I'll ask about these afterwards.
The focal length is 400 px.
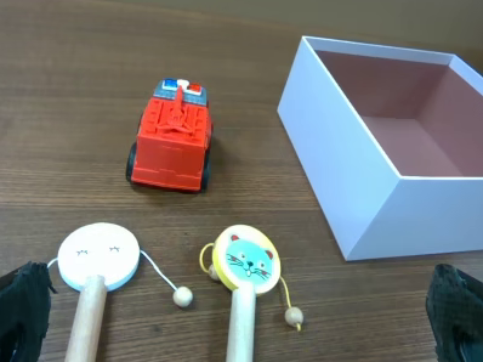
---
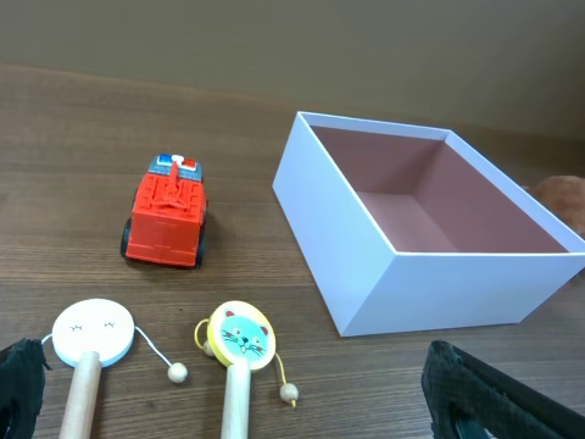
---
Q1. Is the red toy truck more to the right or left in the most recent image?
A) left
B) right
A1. A)

